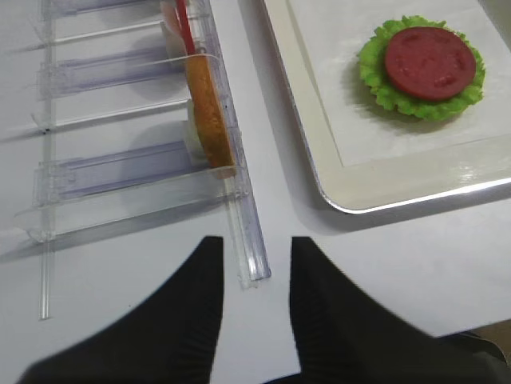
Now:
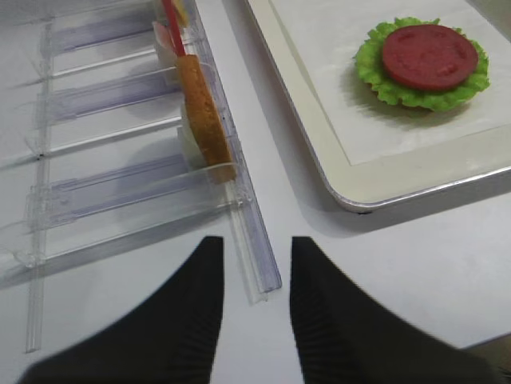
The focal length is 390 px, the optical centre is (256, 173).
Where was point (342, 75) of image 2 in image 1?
[344, 70]
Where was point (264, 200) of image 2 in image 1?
[260, 194]
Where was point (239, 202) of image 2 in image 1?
[236, 195]
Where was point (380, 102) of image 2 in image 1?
[377, 105]
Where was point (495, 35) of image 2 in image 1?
[497, 41]
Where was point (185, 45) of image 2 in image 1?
[190, 19]
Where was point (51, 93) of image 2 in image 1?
[54, 62]
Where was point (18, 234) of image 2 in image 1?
[28, 209]
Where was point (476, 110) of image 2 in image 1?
[466, 120]
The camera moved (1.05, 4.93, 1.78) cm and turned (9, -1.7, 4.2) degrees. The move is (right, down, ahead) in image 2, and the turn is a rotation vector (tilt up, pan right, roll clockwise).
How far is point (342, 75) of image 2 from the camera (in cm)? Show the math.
Same point in image 1: (344, 70)
Lens distortion: small
Corrected for the turn = (344, 70) rotated by (-9, 1.7, -4.2) degrees = (348, 127)
Parallax in y = 127 − 75 = 52 px
Pixels from centre = 127 − 173 = -46 px
Depth = (focal length × move down − pixels from centre × move ahead) ÷ parallax = (390 × 4.93 − (-46) × 1.78) ÷ 52 = (1922.7 − (-81.88)) ÷ 52 = 2004.58 ÷ 52 = 38.5 cm
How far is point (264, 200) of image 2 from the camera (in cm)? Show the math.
Same point in image 1: (260, 194)
Lens distortion: small
Corrected for the turn = (260, 194) rotated by (-9, 1.7, -4.2) degrees = (276, 256)
Parallax in y = 256 − 200 = 56 px
Pixels from centre = 256 − 173 = 83 px
Depth = (focal length × move down − pixels from centre × move ahead) ÷ parallax = (390 × 4.93 − 83 × 1.78) ÷ 56 = (1922.7 − 147.74) ÷ 56 = 1774.96 ÷ 56 = 31.7 cm
